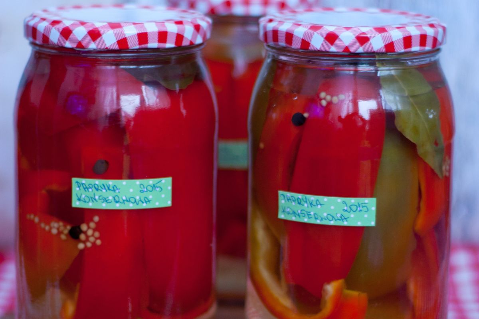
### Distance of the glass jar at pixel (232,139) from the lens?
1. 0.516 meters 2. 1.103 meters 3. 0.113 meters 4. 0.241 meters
1

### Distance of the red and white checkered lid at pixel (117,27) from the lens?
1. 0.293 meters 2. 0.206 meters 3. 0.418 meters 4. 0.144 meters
3

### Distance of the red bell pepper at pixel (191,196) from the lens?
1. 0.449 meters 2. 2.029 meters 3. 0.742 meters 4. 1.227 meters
1

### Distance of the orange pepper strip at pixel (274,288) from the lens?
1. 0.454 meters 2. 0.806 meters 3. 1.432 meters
1

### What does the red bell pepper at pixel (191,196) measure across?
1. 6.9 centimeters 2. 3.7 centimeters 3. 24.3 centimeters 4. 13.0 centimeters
2

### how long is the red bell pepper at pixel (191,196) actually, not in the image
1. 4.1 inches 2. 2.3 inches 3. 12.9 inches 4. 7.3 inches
1

